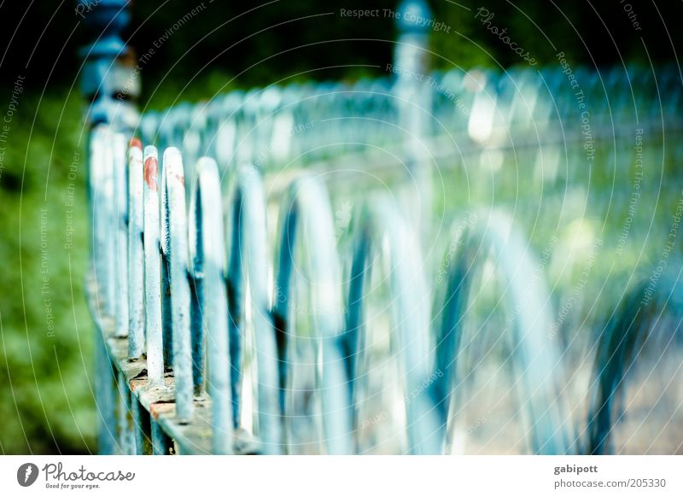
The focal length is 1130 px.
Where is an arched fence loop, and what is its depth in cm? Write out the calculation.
Position in the image: (212, 301)
Edges: (204, 157), (219, 452)
Size in the image = √((219 - 204)² + (452 - 157)²) = 295 px
True size ≈ 20.0 cm
Distance = focal length · true size / size in the image = 1130 · 20.0 / 295 = 76.6 cm
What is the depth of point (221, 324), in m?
0.760
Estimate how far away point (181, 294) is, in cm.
79.2
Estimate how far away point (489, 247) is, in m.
0.792
